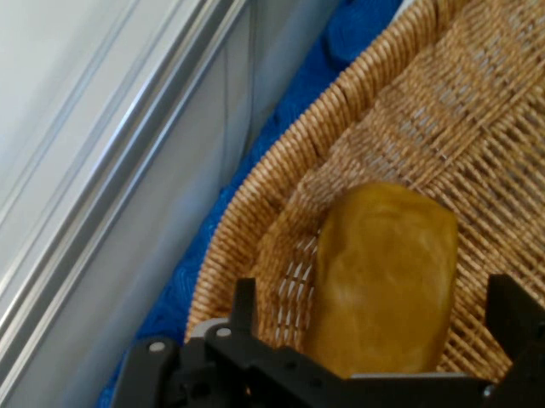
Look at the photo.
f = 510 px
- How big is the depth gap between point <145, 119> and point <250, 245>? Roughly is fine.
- 15 centimetres.
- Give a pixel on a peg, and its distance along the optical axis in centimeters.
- I can't answer that: there isn't a peg in the photo.
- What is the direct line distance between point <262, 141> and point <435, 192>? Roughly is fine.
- 35 centimetres.
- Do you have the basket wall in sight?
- Yes.
